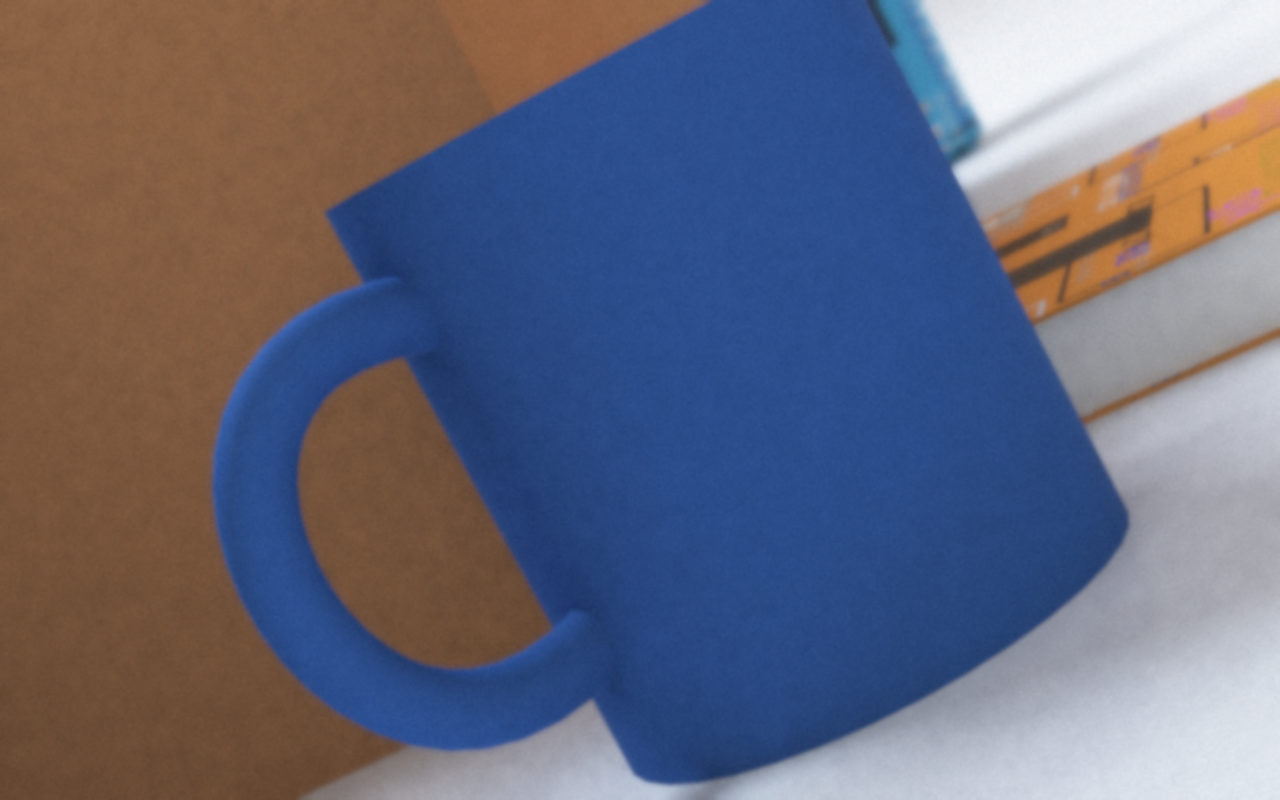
Pixel <711, 742> — depth in cm?

approximately 28.4 cm

Ranking pixel <1196, 142> and pixel <446, 102> by distance from the camera, which comes out farther?

pixel <1196, 142>

is pixel <542, 22> behind pixel <966, 437> depth-wise
Yes or no?

yes

